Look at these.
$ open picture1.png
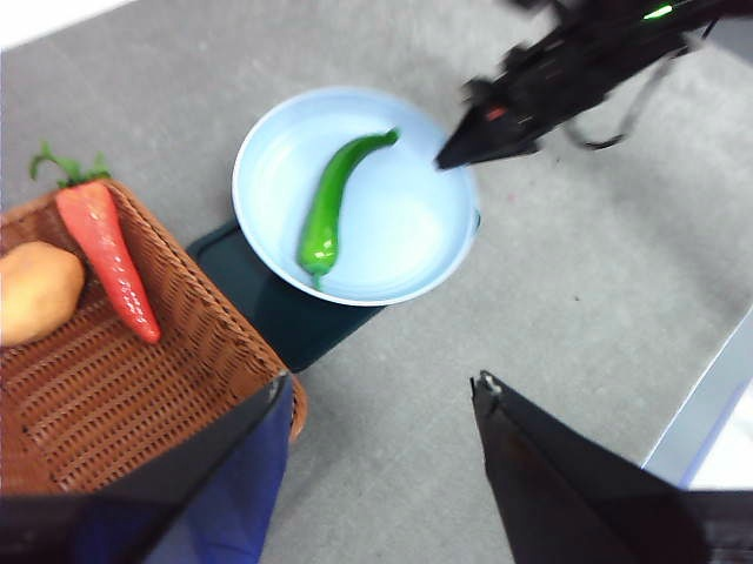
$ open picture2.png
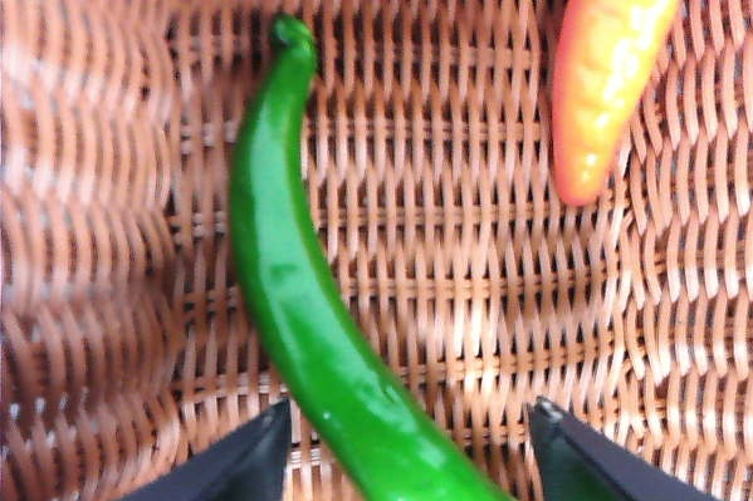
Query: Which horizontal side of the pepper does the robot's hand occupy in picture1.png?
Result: Right
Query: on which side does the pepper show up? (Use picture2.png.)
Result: Right
